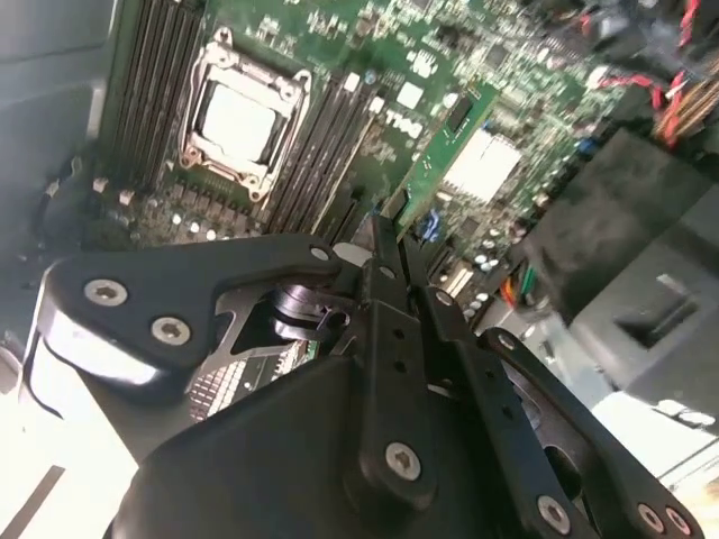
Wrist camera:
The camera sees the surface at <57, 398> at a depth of 8cm.
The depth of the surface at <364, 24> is 27cm.
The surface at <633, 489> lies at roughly 9cm from the camera.
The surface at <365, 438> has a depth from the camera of 7cm.
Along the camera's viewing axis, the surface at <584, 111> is 29cm out.
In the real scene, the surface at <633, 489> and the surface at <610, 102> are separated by 27cm, point to point.
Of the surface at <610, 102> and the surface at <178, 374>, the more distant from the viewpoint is the surface at <610, 102>.
